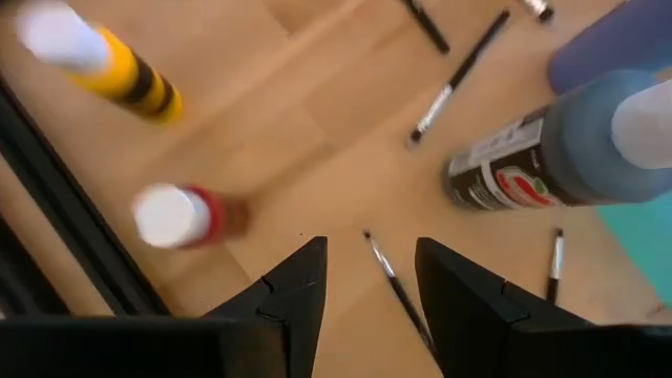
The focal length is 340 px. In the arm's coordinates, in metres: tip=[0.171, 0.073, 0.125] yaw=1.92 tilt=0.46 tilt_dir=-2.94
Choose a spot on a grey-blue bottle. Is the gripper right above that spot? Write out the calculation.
Grey-blue bottle: pixel (582, 153)
Going straight down, the gripper lands at: (340, 239)
Error right in the picture ~ 0.076 m
Error up in the picture ~ 0.034 m
Picture right, in the arm's axes = (cos(yaw), sin(yaw)) = (cos(1.92), sin(1.92)) = (-0.342, 0.940)
Picture up, in the arm's axes = (-sin(yaw), cos(yaw)) = (-0.940, -0.342)
Move = error right * picture right + error up * picture up = 0.076 * (-0.342, 0.940) + 0.034 * (-0.940, -0.342) = (-0.058, 0.060) m
Goal = tip + move = (0.171, 0.073) + (-0.058, 0.060) = (0.113, 0.133) m
Distance to move = sqrt((-0.058)**2 + 0.060**2) = 0.083 m
Lined up (within 0.02 m)? 0.083 >= 0.02, so no
